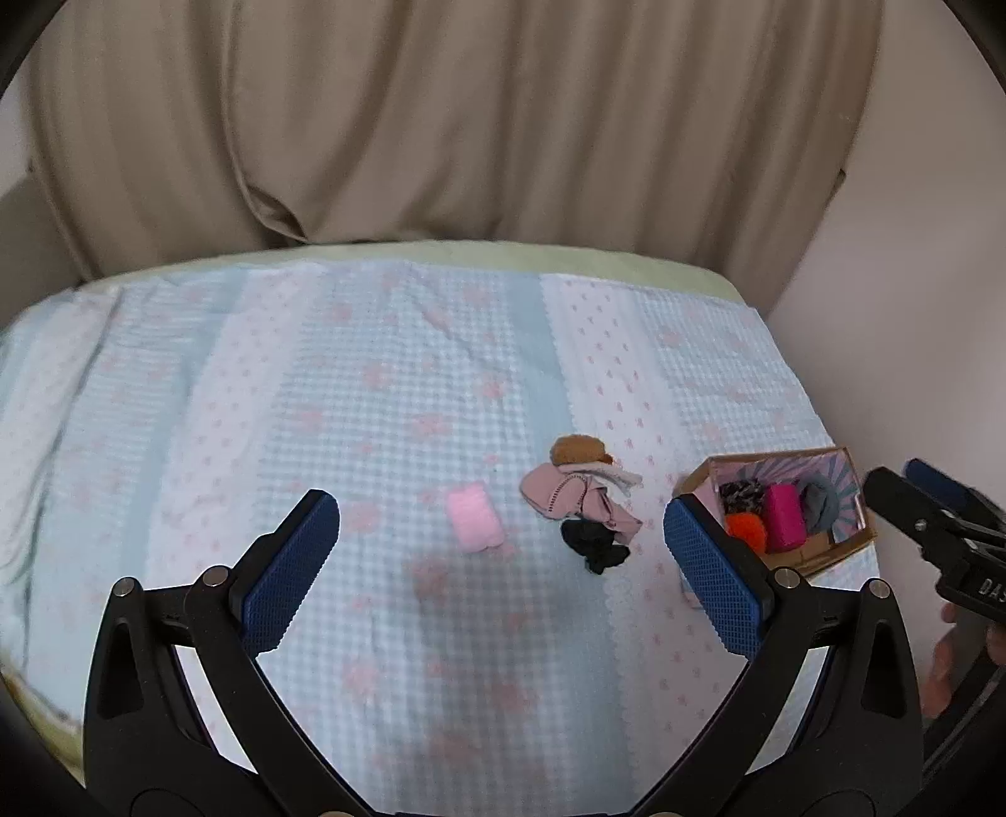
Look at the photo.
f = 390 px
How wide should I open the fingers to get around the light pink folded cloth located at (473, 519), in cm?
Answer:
approximately 5.0 centimeters
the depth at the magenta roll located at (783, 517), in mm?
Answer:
approximately 419 millimeters
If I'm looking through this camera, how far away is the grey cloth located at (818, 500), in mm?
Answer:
approximately 408 millimeters
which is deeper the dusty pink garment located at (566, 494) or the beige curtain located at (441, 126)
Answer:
the beige curtain
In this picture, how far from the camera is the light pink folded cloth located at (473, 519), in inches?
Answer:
approximately 15.9 inches
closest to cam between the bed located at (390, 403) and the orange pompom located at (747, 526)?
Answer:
the orange pompom
